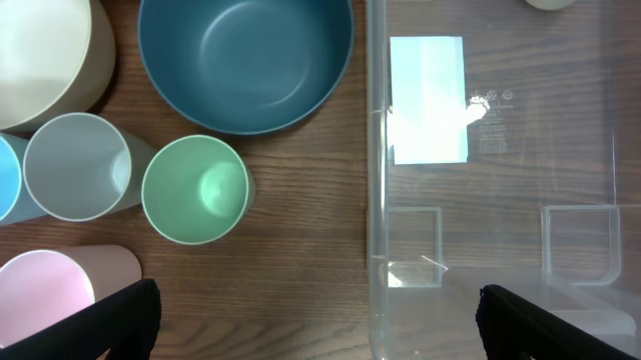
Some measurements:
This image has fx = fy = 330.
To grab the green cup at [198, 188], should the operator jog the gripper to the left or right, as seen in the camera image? left
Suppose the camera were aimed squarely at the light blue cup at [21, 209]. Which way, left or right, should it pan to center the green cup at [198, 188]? right
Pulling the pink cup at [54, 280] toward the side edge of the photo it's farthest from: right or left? right
